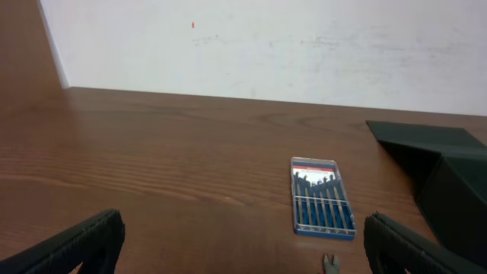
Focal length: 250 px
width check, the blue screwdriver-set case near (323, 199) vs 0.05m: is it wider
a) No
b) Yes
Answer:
b) Yes
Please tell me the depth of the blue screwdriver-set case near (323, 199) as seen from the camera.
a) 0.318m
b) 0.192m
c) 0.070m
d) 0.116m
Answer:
a) 0.318m
